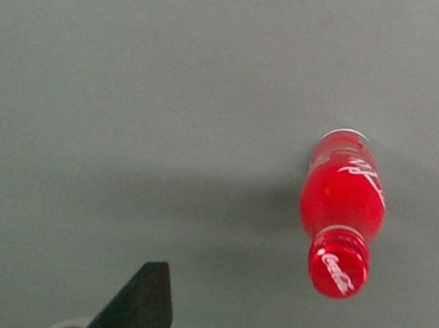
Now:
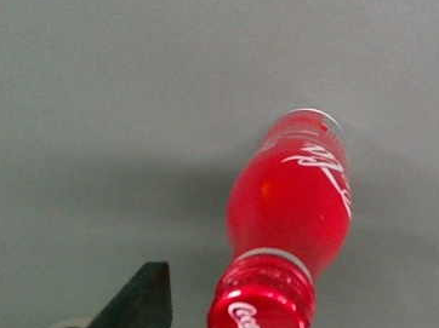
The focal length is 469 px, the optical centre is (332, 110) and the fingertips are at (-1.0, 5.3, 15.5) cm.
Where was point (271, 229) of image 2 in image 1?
[337, 215]
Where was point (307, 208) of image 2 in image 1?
[358, 203]
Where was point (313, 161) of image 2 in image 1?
[358, 170]
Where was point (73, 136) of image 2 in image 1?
[158, 153]
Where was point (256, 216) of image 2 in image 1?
[323, 208]
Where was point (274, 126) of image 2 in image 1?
[321, 144]
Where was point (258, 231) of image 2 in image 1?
[329, 217]
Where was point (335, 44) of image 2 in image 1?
[366, 78]
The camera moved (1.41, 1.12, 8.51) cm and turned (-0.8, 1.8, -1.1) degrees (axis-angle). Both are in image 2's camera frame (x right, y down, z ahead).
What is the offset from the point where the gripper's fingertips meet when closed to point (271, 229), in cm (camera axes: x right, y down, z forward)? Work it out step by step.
In image 1: (337, 215)
Lens distortion: small
With the camera's turn undone = (337, 215) rotated by (0.8, -1.8, 1.1) degrees = (320, 208)
Shift in x = 320 − 271 = 49 px
Pixels from centre = 320 − 332 = -12 px
Depth = (focal length × move right − pixels from centre × move ahead) / shift = (469 × 1.41 − (-12) × 8.51) / 49 = (661.29 − (-102.12)) / 49 = 763.41 / 49 = 15.6 cm
Right of the camera = (x − centre x) × depth / focal length = (271 − 332) × 15.6 / 469 = -2.0 cm
Down from the camera = (y − centre y) × depth / focal length = (229 − 110) × 15.6 / 469 = 4.0 cm
Offset = (right, down, depth) − fingertips = (-2.0, 4.0, 15.6) − (-1.0, 5.3, 15.5) = (-1.0, -1.3, 0.1) cm
Between the fingers? maybe
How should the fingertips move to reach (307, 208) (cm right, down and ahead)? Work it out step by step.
In image 1: (358, 203)
Lens distortion: small
With the camera's turn undone = (358, 203) rotated by (0.8, -1.8, 1.1) degrees = (341, 196)
Shift in x = 341 − 307 = 34 px
Pixels from centre = 341 − 332 = 9 px
Depth = (focal length × move right − pixels from centre × move ahead) / shift = (469 × 1.41 − 9 × 8.51) / 34 = (661.29 − 76.59) / 34 = 584.7 / 34 = 17.2 cm
Right of the camera = (x − centre x) × depth / focal length = (307 − 332) × 17.2 / 469 = -0.9 cm
Down from the camera = (y − centre y) × depth / focal length = (208 − 110) × 17.2 / 469 = 3.6 cm
Offset = (right, down, depth) − fingertips = (-0.9, 3.6, 17.2) − (-1.0, 5.3, 15.5) = (0.1, -1.7, 1.7) cm
Between the fingers? no
